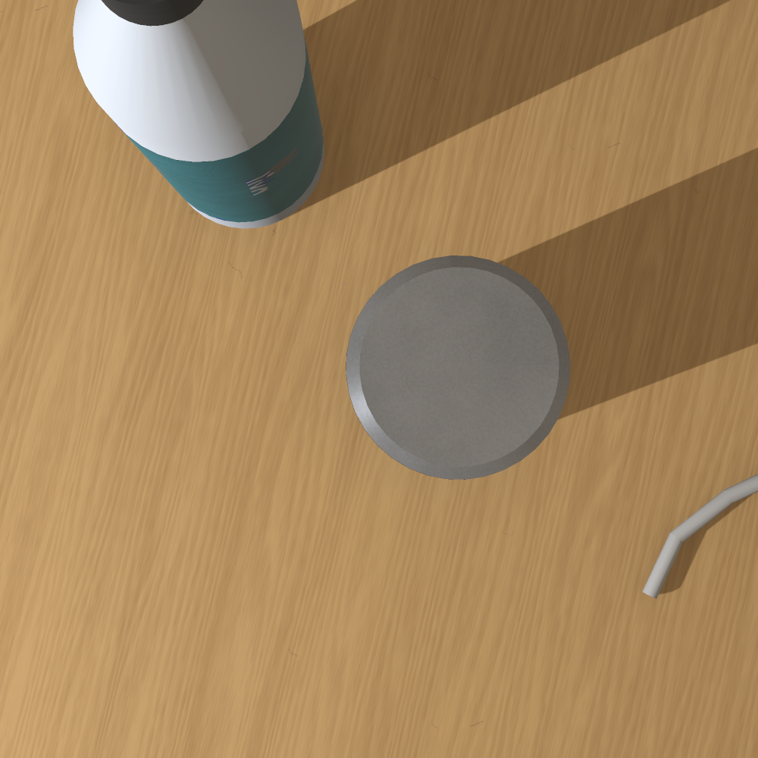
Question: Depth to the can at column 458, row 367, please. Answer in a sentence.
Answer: From where the picture was taken, the can at column 458, row 367 is about 308mm away.

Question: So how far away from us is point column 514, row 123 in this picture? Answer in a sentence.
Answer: Point column 514, row 123 has a depth from the camera of 433mm.

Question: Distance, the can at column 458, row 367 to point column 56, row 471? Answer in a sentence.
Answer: The distance of the can at column 458, row 367 from point column 56, row 471 is about 199mm.

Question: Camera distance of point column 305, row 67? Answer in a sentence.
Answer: Looking through the camera, point column 305, row 67 is about 316mm away.

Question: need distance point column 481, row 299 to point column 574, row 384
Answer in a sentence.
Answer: The distance from point column 481, row 299 to point column 574, row 384 is 134mm.

